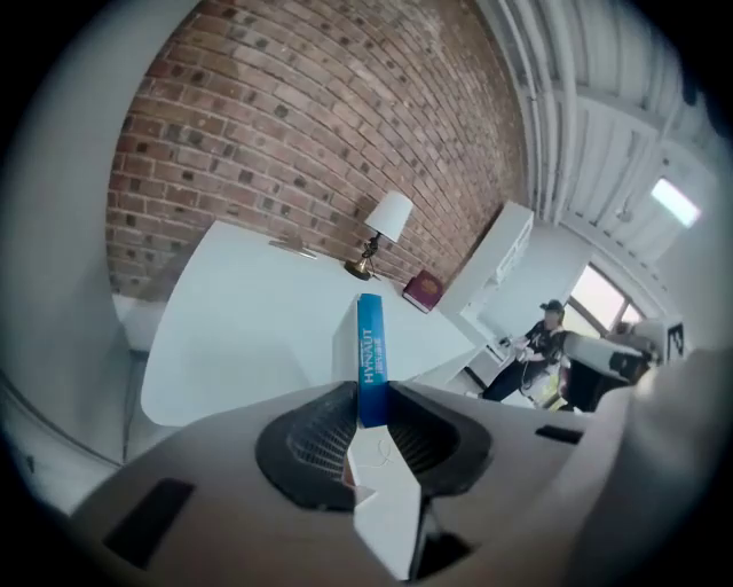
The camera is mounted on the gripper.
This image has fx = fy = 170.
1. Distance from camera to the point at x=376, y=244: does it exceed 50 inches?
no
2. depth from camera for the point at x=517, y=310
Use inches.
around 73.6 inches
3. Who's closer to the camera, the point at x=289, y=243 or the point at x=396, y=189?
the point at x=289, y=243
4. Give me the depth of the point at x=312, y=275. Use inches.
around 20.4 inches
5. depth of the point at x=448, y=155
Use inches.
around 28.6 inches
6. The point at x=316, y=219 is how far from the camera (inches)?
around 25.1 inches
